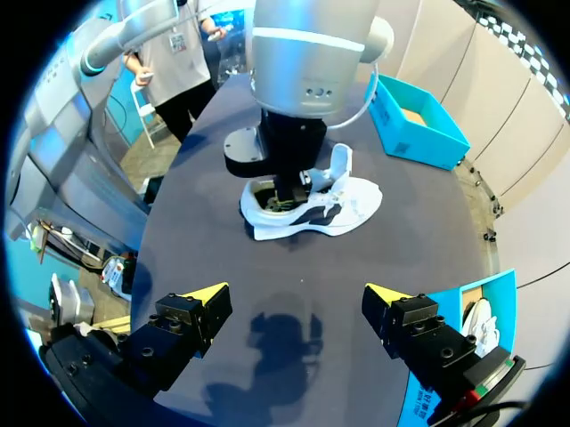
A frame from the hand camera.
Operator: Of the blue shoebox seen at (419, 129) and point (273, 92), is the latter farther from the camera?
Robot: No.
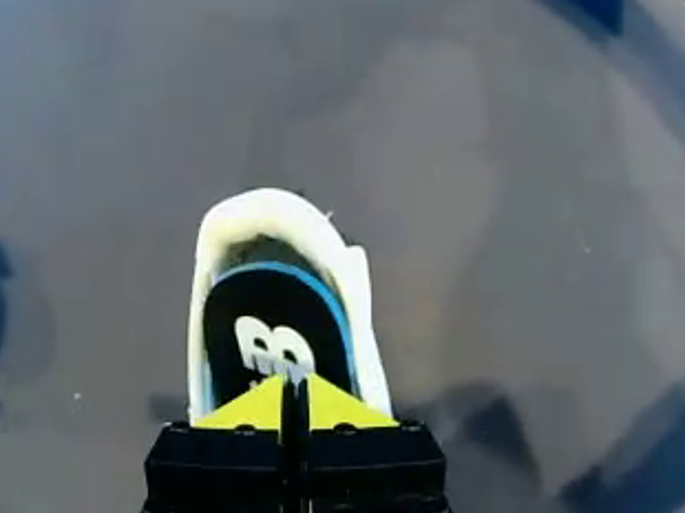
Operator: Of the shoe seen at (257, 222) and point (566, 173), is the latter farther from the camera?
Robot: Yes.
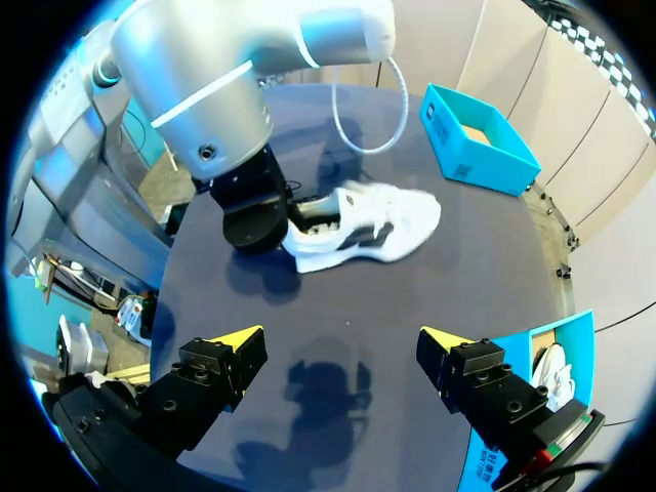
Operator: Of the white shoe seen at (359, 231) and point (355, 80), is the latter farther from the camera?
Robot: Yes.
